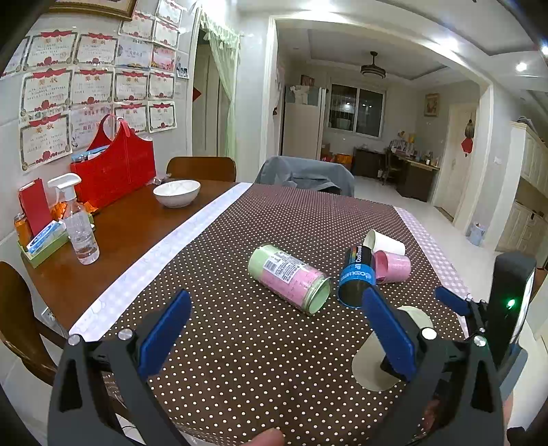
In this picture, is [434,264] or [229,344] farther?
[434,264]

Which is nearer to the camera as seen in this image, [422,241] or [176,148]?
[422,241]

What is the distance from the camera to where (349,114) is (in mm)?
4178

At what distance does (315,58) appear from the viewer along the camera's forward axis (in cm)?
333.7

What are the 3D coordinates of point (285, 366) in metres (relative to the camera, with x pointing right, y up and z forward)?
(0.013, -0.172, 0.228)

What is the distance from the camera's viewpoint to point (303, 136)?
3559mm

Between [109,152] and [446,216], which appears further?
[446,216]

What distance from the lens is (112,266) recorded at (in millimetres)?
354

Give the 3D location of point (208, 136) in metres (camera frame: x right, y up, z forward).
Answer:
(-0.766, 1.079, 2.188)

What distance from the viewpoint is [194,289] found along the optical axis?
33.8 cm

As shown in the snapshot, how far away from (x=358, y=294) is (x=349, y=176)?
0.83 m

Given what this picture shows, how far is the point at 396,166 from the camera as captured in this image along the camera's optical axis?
3.75 metres

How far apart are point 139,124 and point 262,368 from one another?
126.5 cm

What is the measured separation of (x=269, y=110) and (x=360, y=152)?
2829 mm

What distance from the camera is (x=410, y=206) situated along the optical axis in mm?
2965

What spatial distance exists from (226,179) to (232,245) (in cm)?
65.5

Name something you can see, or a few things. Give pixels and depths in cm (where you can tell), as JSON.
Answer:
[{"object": "white bowl", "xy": [176, 193]}, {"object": "cup", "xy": [372, 364], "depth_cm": 18.5}]

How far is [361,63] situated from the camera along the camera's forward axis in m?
3.09
